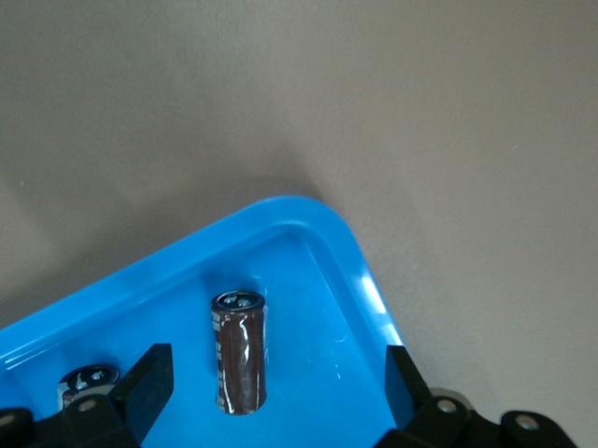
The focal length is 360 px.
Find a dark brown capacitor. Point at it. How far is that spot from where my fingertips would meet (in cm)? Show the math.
Where the fingertips would meet: pixel (279, 364), depth ≈ 16.4 cm
Dark brown capacitor: pixel (237, 312), depth ≈ 18.1 cm
Forward = object depth - fingertip depth = 18.1 - 16.4 = 1.7 cm
Right of the fingertips ≈ -2.2 cm
Down from the fingertips ≈ -2.0 cm
Straight-line distance = sqrt(forward^2 + right^2 + down^2) = sqrt(1.7^2 + (-2.2)^2 + (-2.0)^2) = 3.4 cm
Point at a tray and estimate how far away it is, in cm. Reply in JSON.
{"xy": [287, 249], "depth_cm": 20.5}
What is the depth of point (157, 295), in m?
0.206
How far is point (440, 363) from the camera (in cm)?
22.9
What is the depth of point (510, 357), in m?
0.232
